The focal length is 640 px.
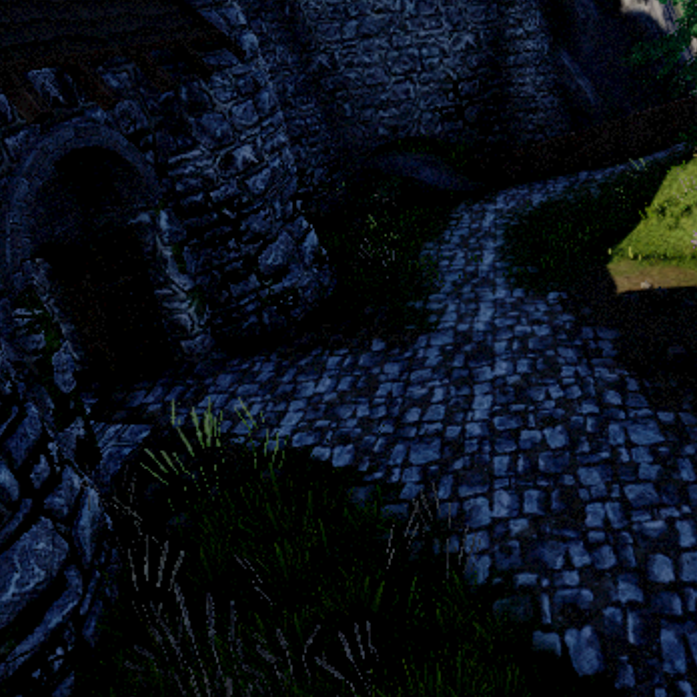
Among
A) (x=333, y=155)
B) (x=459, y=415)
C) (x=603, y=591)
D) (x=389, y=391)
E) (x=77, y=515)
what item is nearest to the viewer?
(x=603, y=591)

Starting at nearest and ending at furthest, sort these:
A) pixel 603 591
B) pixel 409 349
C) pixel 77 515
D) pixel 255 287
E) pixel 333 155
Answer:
1. pixel 603 591
2. pixel 77 515
3. pixel 409 349
4. pixel 255 287
5. pixel 333 155

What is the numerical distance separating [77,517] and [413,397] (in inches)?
171

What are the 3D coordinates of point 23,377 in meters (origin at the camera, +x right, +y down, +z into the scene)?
(-3.49, 0.21, 8.01)

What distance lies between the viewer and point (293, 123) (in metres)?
17.5

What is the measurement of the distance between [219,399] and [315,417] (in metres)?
1.81

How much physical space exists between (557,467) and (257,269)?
675 cm

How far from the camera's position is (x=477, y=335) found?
10690 mm

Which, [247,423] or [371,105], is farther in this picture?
[371,105]

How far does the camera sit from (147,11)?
8836 millimetres

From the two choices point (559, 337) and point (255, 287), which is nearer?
point (559, 337)

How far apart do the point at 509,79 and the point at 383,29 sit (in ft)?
14.7

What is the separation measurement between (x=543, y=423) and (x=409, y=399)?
2.07m

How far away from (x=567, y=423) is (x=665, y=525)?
1937 mm

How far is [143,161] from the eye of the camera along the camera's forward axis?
993cm

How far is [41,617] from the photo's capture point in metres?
6.49

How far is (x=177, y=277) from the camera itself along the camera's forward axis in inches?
430

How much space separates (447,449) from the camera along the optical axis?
8432 mm

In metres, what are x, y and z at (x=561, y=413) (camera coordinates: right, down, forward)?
(2.85, 0.84, 8.42)

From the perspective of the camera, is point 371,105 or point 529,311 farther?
point 371,105

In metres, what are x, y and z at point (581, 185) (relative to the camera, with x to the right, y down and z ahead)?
(6.32, -4.41, 16.16)

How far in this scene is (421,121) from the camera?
19902 mm

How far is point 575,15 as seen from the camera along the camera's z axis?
18965mm
